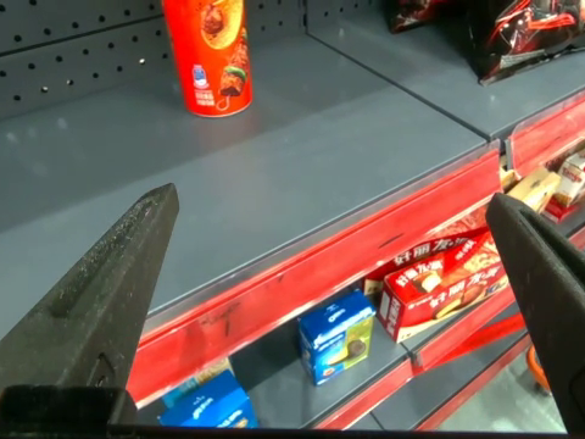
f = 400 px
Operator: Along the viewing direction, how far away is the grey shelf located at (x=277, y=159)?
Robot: I'd estimate 32.6 cm.
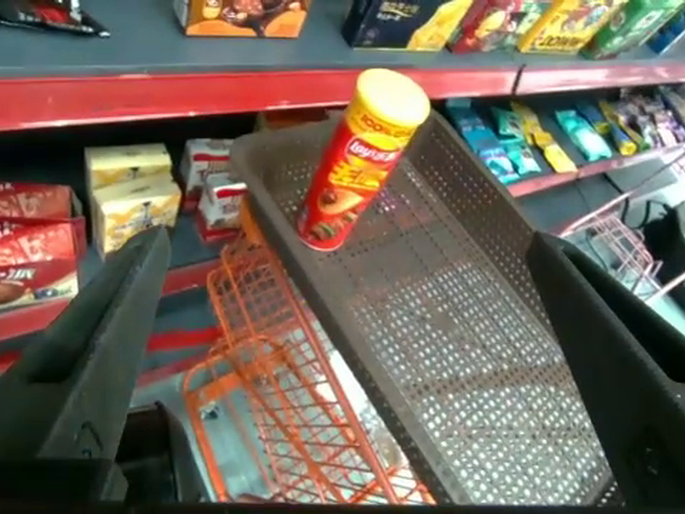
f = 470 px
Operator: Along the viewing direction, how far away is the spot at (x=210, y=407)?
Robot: I'd estimate 111.7 cm.
